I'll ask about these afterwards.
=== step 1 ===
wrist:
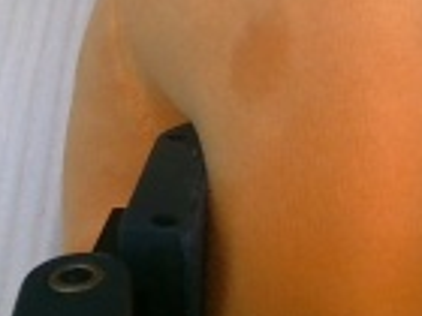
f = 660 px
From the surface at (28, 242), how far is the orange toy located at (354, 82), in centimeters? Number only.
14.7
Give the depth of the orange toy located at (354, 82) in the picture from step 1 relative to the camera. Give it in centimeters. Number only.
8.0
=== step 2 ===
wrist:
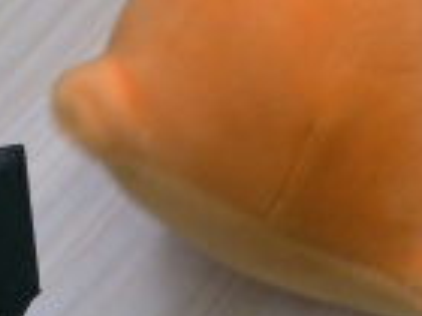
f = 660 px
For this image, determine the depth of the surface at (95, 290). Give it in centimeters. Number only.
20.8
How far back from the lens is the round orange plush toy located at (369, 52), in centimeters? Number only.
12.4
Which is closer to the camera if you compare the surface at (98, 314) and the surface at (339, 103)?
surface at (339, 103)
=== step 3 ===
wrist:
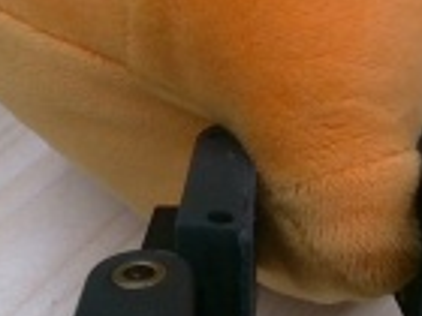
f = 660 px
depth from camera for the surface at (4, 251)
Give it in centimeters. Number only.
15.8
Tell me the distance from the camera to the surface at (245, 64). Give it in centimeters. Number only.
8.3
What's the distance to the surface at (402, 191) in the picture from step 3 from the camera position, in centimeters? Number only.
8.2
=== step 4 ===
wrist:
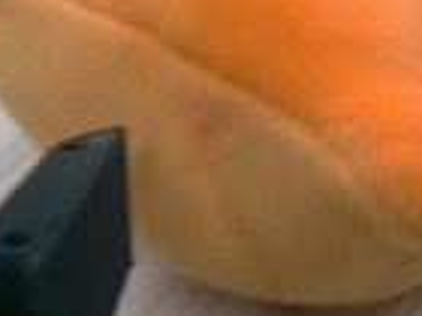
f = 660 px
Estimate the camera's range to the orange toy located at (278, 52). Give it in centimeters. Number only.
10.0
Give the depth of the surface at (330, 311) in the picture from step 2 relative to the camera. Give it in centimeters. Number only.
19.7
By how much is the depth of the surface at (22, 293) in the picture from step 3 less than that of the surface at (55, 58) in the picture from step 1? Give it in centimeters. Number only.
7.1
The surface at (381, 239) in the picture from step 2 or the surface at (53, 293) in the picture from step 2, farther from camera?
surface at (53, 293) in the picture from step 2
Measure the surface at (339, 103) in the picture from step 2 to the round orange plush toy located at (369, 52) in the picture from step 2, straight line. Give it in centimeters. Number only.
1.1
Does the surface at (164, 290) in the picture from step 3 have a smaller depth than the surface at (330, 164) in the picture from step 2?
Yes.
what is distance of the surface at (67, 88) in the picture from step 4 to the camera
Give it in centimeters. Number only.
10.2
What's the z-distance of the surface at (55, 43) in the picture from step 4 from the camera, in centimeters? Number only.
9.8
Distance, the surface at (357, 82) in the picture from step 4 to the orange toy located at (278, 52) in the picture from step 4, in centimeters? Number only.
1.3
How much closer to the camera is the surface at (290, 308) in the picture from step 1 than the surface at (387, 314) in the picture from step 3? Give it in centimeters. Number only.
6.0
